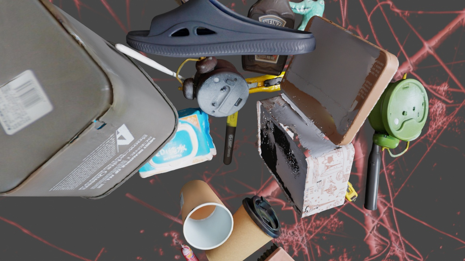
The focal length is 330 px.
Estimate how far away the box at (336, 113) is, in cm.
50.9
